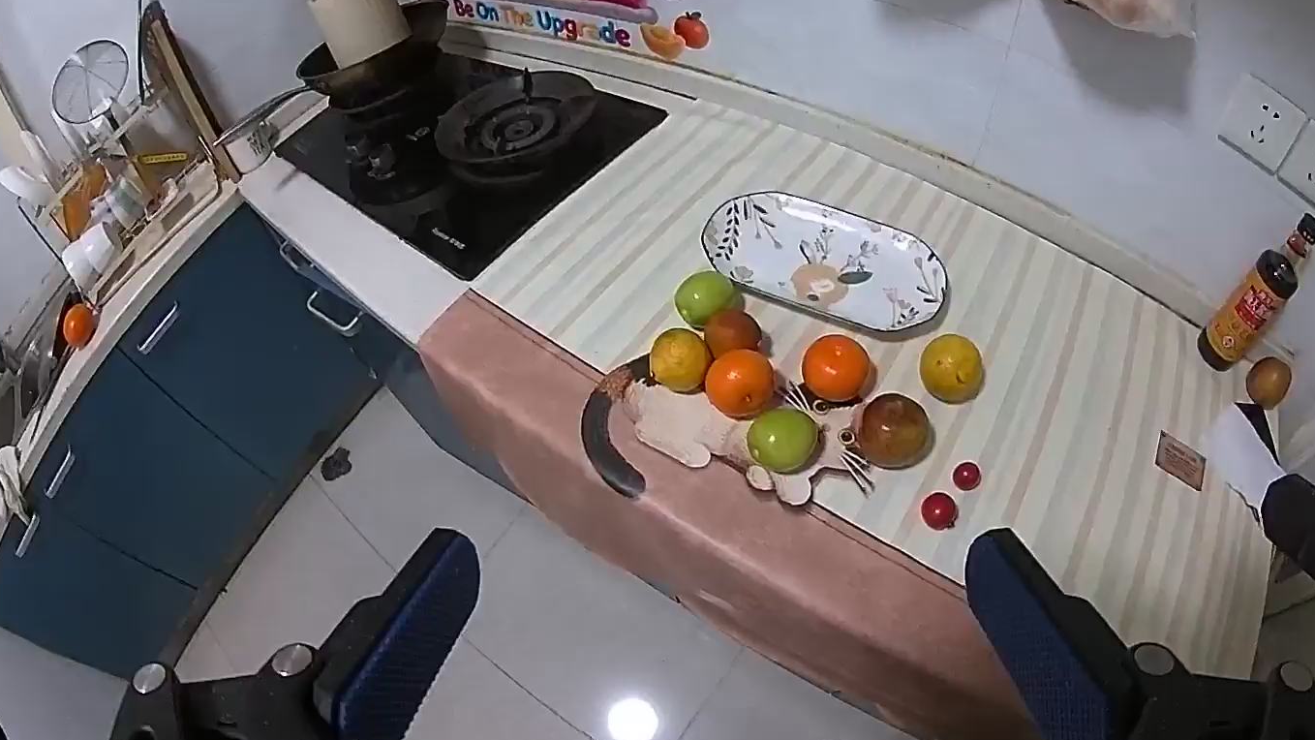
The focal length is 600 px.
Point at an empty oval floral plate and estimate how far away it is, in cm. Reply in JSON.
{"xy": [825, 261], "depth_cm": 65.7}
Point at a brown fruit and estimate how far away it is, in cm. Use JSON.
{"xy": [893, 430], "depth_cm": 49.0}
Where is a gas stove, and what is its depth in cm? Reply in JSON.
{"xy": [484, 157], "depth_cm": 74.3}
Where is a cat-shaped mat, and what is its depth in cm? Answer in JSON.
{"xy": [678, 433], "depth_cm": 54.7}
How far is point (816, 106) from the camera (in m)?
0.774
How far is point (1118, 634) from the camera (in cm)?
41.5
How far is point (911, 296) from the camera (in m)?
0.623
